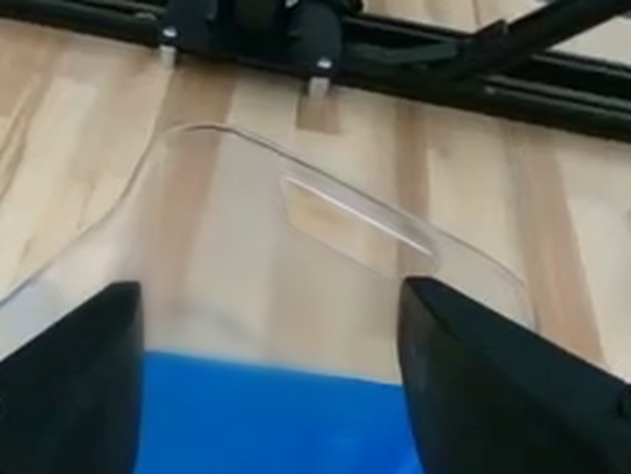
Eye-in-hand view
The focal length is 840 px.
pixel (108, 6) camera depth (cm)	58.9
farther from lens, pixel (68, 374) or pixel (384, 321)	pixel (384, 321)
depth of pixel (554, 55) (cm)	64.7
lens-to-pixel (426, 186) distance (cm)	53.8
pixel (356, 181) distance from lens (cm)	52.8
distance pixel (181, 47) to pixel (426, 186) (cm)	18.9
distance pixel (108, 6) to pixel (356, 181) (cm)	22.9
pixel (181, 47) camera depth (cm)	56.1
